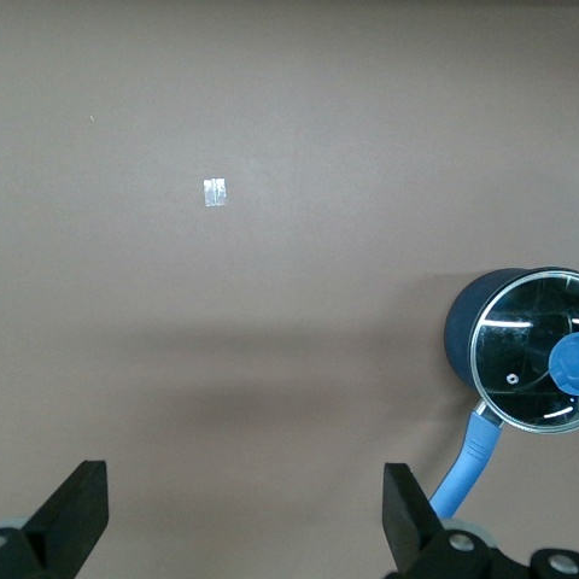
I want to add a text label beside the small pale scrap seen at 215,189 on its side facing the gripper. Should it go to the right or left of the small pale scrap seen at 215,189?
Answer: right
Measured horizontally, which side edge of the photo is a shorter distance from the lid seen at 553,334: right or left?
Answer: right
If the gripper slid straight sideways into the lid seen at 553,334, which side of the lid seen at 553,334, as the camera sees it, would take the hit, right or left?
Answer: left
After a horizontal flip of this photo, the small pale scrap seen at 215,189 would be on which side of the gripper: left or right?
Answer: right
